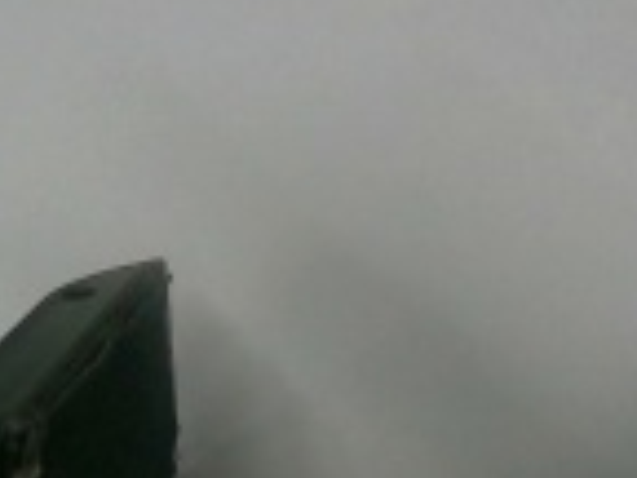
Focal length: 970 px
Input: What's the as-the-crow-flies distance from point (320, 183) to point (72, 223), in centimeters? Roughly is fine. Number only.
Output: 4
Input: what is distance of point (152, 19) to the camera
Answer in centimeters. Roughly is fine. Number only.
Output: 16
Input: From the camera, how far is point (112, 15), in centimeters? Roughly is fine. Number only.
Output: 16
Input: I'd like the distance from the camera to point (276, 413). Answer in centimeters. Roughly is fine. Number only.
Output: 13
